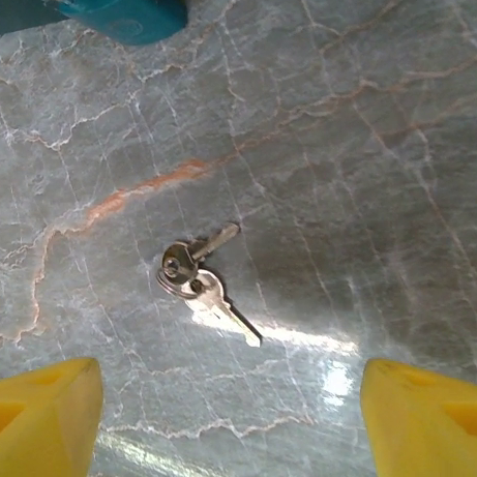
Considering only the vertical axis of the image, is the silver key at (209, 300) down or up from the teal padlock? down
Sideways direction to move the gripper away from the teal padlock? right
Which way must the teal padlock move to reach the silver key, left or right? right
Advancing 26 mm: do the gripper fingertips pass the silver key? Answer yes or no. no
